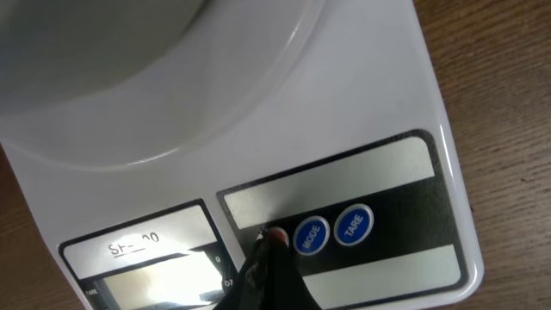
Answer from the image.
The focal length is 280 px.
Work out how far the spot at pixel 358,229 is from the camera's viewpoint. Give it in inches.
Roughly 3.5 inches from the viewpoint.

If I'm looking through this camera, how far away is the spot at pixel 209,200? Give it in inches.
Roughly 3.7 inches from the viewpoint.

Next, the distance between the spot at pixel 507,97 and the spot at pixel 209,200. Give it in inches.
That's roughly 4.2 inches.

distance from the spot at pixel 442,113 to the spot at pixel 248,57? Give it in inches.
~2.2 inches

